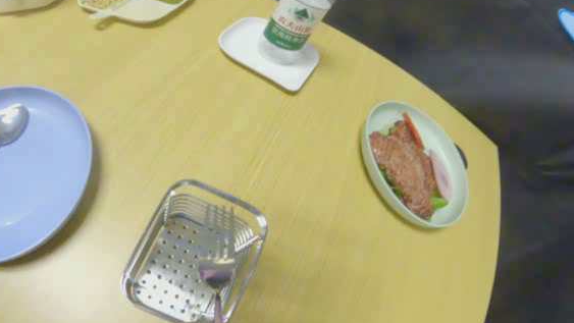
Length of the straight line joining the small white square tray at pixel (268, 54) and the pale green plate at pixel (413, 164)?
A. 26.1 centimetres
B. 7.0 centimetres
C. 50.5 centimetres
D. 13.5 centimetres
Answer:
A
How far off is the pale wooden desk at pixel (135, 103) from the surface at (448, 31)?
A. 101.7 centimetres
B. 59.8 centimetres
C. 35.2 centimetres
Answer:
B
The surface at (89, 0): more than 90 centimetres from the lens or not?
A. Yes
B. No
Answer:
B
